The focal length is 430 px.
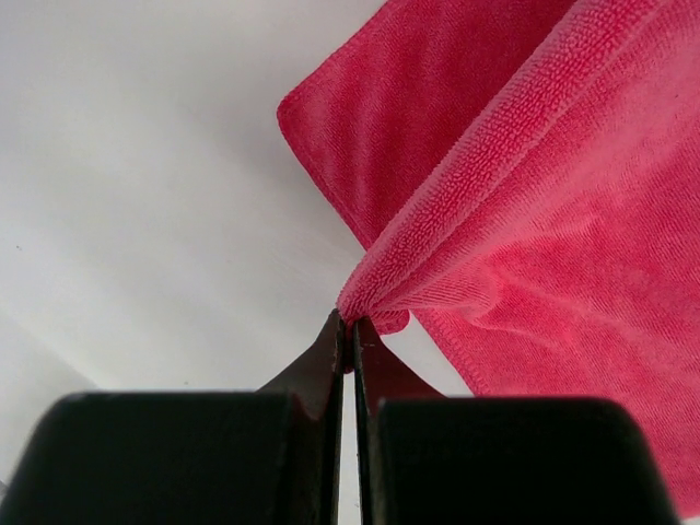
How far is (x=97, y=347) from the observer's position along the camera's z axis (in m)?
0.32

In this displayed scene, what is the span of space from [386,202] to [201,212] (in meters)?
0.11

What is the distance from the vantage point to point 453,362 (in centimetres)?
22.6

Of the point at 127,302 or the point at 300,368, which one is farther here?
the point at 127,302

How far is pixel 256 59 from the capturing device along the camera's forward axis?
20.5cm

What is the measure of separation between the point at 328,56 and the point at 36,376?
0.38 m

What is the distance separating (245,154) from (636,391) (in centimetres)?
23.3

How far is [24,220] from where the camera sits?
0.976ft

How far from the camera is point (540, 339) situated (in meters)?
0.20

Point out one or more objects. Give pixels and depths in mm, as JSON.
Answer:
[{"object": "cloth", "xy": [525, 219], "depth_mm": 172}]

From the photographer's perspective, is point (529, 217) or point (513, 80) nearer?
point (513, 80)

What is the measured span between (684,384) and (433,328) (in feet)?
0.39

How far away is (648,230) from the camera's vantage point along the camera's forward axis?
176 millimetres

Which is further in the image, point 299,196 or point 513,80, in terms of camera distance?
point 299,196

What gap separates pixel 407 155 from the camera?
0.20 m

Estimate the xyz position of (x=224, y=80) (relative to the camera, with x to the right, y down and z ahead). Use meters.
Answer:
(-0.068, -0.089, 0.213)

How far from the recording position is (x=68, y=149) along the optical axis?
26.1 centimetres

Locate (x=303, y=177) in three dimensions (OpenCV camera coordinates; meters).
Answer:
(-0.028, -0.041, 0.221)
